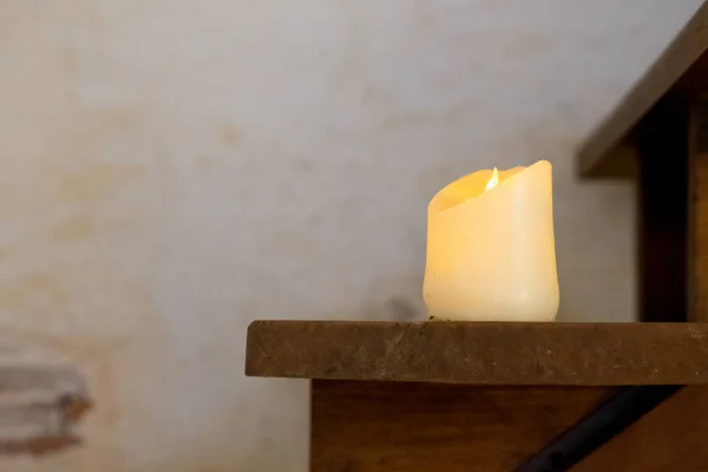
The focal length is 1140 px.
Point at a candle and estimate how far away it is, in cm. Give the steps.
Position in the image: (493, 248)
Opposite edges: (476, 320), (513, 168)
Size in pixels = sqrt((513 - 476)^2 + (320 - 168)^2) = 156 px
True size ≈ 9.0 cm
Depth = focal length * true size / size in pixels = 1140 * 9.0 / 156 = 65.8 cm
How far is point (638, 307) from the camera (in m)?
0.881
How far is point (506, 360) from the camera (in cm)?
58.4
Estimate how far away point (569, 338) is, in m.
0.583
